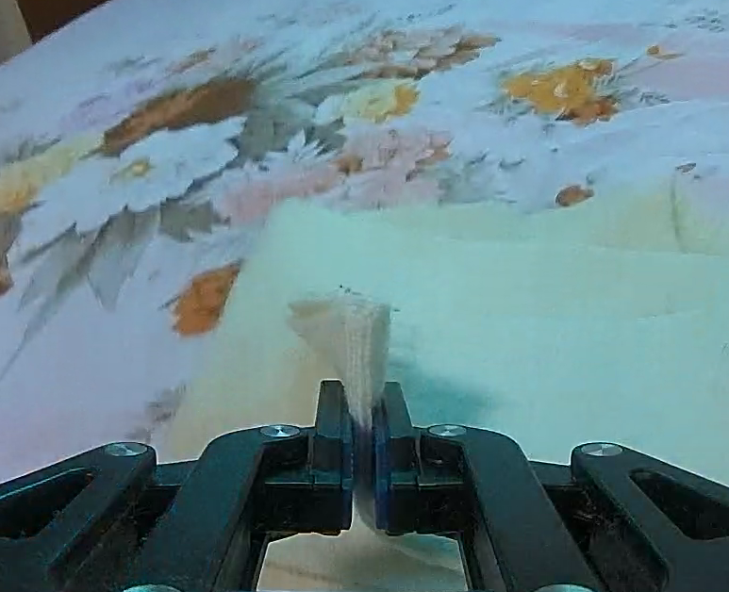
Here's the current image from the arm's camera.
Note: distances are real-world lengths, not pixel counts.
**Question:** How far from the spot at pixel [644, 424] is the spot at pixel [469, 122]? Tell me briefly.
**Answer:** 210 mm

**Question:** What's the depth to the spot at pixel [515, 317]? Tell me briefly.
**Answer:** 220 mm.

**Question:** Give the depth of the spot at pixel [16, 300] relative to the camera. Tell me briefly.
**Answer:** It's roughly 308 mm from the lens.

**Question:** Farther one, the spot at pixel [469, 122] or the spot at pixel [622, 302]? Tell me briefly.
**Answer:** The spot at pixel [469, 122] lies farther out.

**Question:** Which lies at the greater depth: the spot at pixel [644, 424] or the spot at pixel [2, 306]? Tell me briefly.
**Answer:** The spot at pixel [2, 306] is the more distant one.

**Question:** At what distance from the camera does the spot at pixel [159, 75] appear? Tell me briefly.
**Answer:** Depth: 580 mm.

